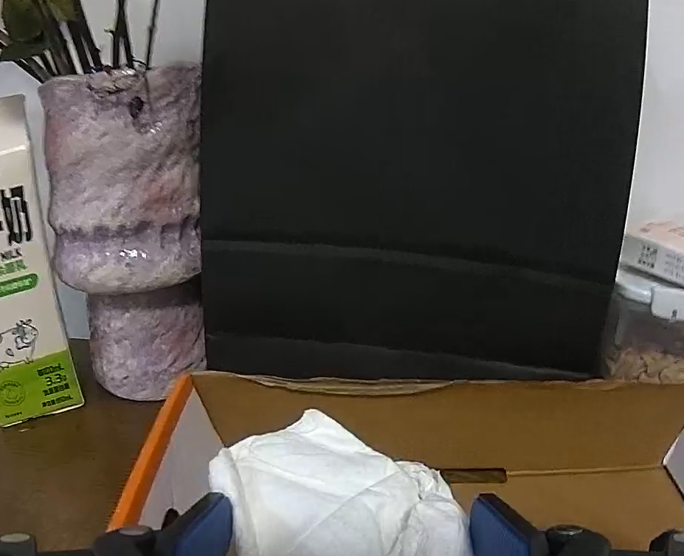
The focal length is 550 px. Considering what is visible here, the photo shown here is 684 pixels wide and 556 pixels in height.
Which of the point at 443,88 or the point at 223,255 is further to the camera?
the point at 223,255

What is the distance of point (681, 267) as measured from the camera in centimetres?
29.7

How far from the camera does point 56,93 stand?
30.0 cm

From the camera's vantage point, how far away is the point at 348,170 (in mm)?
312

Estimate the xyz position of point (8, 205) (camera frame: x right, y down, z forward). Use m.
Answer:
(-0.216, -0.055, 0.312)

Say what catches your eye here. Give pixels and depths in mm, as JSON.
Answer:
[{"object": "open cardboard box", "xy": [578, 424], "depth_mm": 301}, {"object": "milk carton", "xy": [2, 269], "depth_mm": 321}, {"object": "black paper bag", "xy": [423, 173], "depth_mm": 304}, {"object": "crumpled white tissue wad", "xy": [349, 542], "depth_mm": 128}]

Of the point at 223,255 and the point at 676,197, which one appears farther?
the point at 676,197

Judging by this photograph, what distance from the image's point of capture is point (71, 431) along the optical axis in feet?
1.145

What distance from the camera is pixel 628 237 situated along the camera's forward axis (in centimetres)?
32.3

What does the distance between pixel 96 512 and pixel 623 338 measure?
34.5 centimetres

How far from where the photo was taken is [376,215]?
316mm

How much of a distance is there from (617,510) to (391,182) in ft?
0.780

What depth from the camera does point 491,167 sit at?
0.294m

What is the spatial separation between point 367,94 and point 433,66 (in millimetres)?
39

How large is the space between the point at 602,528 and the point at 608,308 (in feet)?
0.429

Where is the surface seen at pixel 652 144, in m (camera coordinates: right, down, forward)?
(0.235, -0.112, 0.369)

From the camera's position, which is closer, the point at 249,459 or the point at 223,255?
the point at 249,459

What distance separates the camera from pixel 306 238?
0.328 metres
